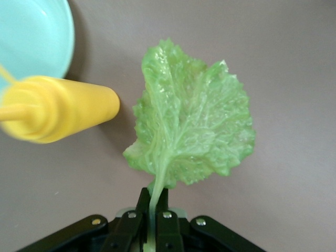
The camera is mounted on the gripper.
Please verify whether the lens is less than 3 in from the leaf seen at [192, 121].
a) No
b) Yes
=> a
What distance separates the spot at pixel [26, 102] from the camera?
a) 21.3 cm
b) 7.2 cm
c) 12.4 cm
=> c
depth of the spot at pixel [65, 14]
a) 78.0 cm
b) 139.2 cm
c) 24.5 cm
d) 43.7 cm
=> c
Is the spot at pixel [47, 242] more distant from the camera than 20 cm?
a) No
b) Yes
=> a
